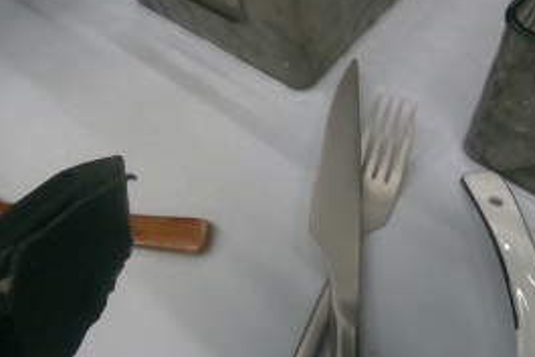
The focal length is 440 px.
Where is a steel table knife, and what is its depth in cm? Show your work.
Location: (334, 228)
Opposite edges: (311, 225), (358, 225)
Span in the image = 358 − 311 = 47 px
Real span ≈ 1.9 cm
Distance from the camera = focal length × real span ÷ span in the image = 440 × 1.9 ÷ 47 = 17.8 cm
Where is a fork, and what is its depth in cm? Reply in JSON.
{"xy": [386, 140], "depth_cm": 21.1}
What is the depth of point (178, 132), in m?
0.228
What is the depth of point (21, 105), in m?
0.251
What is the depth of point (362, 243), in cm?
18.5
